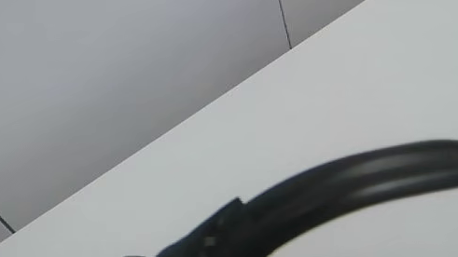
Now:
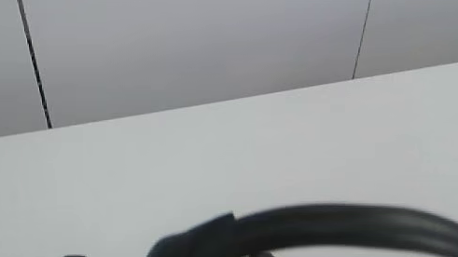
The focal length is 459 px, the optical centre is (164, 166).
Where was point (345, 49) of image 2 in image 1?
[270, 26]
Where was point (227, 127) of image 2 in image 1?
[176, 171]
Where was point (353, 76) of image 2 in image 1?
[290, 45]
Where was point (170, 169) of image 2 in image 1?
[132, 246]
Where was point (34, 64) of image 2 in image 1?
out of view
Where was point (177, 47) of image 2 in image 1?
[102, 104]
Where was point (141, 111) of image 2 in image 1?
[97, 175]
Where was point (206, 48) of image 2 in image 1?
[131, 91]
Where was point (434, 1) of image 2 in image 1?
out of view
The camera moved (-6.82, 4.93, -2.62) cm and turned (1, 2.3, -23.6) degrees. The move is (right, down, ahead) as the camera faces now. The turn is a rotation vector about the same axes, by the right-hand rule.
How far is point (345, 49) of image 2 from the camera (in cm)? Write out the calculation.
Match in image 1: (270, 26)
Lens distortion: small
With the camera's turn undone = (270, 26) rotated by (-1, -2.3, 23.6) degrees = (296, 85)
Disparity in x = 296 - 345 = -49 px
Pixels from centre = 296 - 164 = 132 px
Depth = (focal length * move right - pixels from centre * move ahead) / disparity = (459 * (-6.82) - 132 * (-2.62)) / (-49) = (-3130.38 - (-345.84)) / (-49) = -2784.54 / (-49) = 56.8 cm
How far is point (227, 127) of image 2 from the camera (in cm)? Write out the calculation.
Match in image 1: (176, 171)
Lens distortion: small
With the camera's turn undone = (176, 171) rotated by (-1, -2.3, 23.6) degrees = (153, 179)
Disparity in x = 153 - 227 = -74 px
Pixels from centre = 153 - 164 = -11 px
Depth = (focal length * move right - pixels from centre * move ahead) / disparity = (459 * (-6.82) - (-11) * (-2.62)) / (-74) = (-3130.38 - 28.82) / (-74) = -3159.2 / (-74) = 42.7 cm
